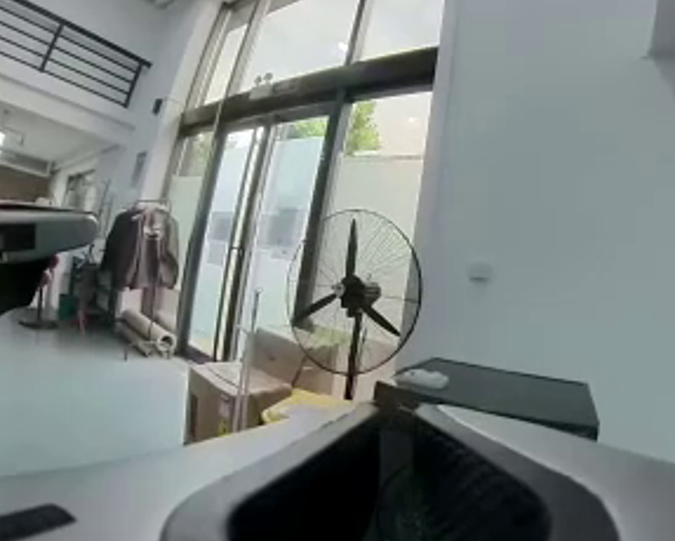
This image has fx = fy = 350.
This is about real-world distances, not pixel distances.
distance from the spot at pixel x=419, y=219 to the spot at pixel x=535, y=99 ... 0.9 m
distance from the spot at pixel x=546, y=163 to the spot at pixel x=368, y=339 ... 1.2 m
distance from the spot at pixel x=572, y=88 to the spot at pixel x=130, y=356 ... 4.2 m
